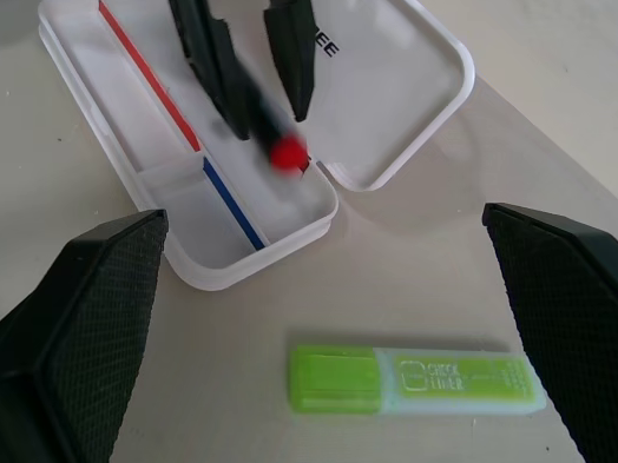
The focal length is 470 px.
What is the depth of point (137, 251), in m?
0.085
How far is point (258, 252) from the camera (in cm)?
20.9
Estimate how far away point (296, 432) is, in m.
0.194
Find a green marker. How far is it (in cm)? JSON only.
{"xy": [333, 378], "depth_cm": 18.5}
